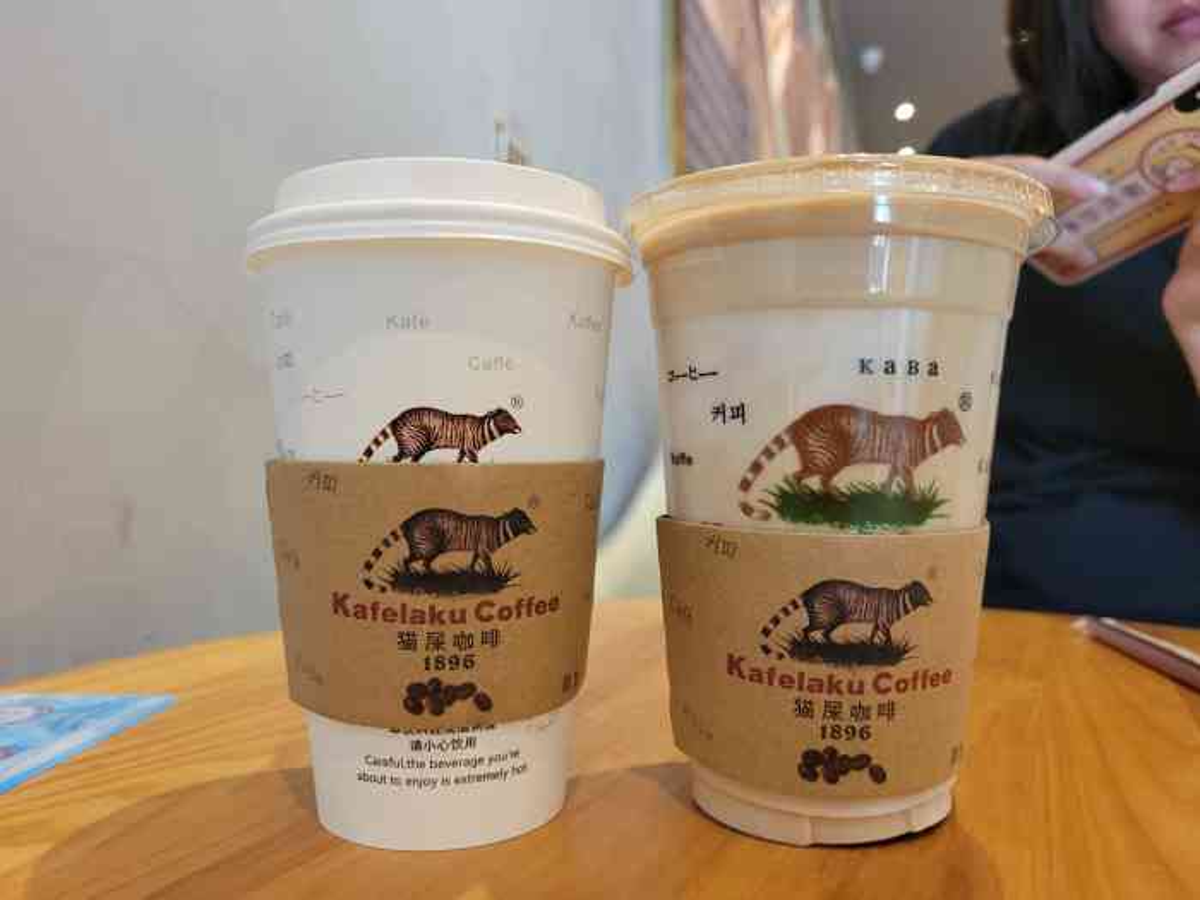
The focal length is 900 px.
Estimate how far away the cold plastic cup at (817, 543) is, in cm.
23.6
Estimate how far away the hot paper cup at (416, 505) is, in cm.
22.9
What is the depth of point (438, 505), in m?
0.182
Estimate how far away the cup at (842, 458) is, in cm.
23.6
